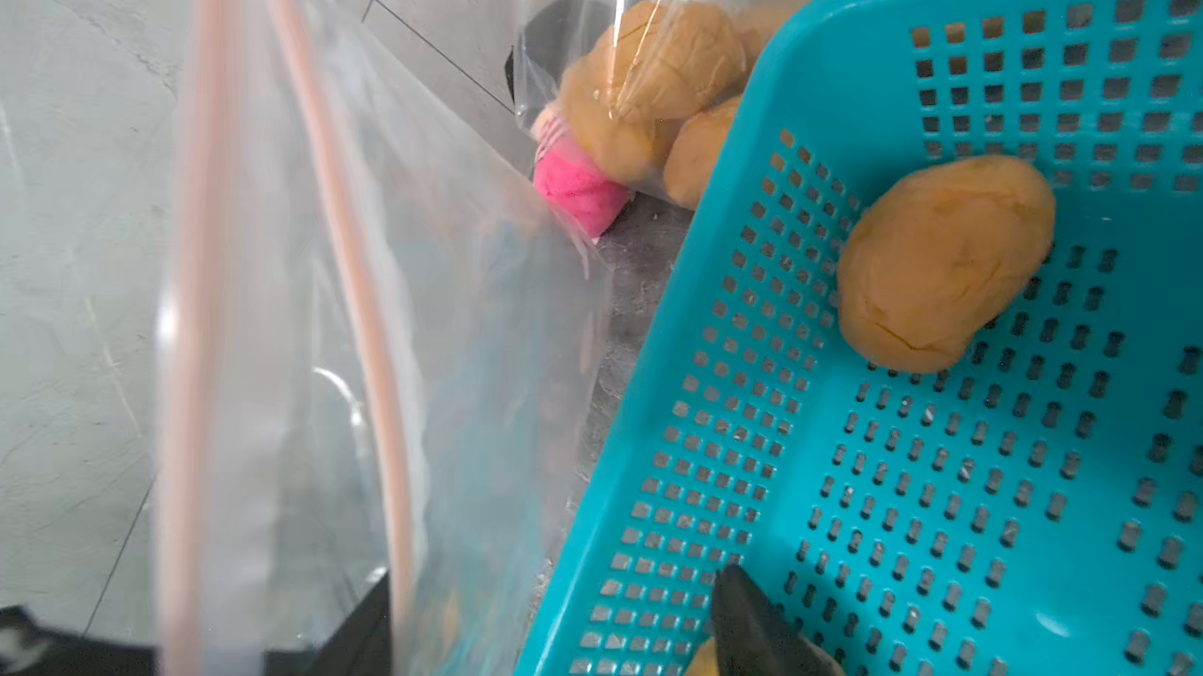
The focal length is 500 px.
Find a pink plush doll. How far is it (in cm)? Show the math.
Pixel: (575, 191)
Edges: (539, 143), (613, 222)
Size in pixels = sqrt((613 - 539)**2 + (222 - 143)**2) = 108 px
Actual size ~ 7.9 cm
Depth = focal length * actual size / size in pixels = 500 * 7.9 / 108 = 36.6 cm
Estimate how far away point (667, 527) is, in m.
0.209
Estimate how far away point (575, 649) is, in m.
0.191
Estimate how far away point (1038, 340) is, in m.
0.198
